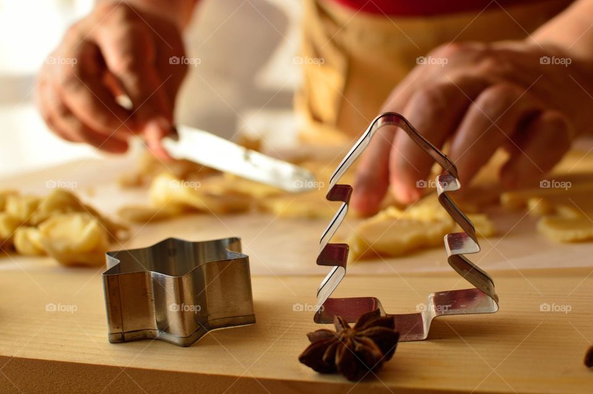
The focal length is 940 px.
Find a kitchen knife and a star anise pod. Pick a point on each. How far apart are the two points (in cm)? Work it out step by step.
Kitchen knife: pixel (236, 160), depth: about 44.9 cm
Star anise pod: pixel (353, 346), depth: about 27.5 cm
Offset across the image: about 7.6 cm
Depth offset = 44.9 - 27.5 = 17.4 cm
Total distance = sqrt(offset across the image^2 + depth offset^2) = sqrt(7.6^2 + 17.4^2) = 19.0 cm
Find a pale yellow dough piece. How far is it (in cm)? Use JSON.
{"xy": [408, 230], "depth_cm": 37.1}
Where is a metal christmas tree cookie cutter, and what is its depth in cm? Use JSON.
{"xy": [451, 246], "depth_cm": 29.4}
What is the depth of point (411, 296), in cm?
31.9
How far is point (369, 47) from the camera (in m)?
0.573
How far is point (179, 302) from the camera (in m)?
0.292
